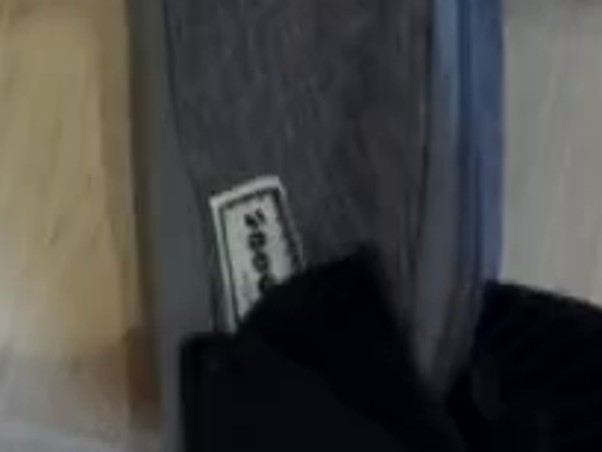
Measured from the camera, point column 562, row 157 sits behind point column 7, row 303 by 6.1 centimetres.
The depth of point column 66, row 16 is 26.7 centimetres.
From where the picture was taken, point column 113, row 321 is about 25.4 centimetres away.
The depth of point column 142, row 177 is 26.4 centimetres.
